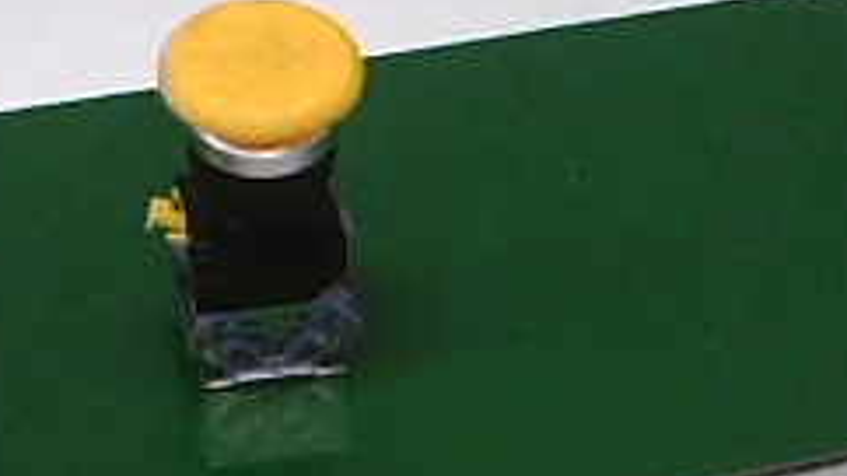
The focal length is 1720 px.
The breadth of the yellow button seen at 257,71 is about 37 mm.
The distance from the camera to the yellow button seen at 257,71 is 323 mm.
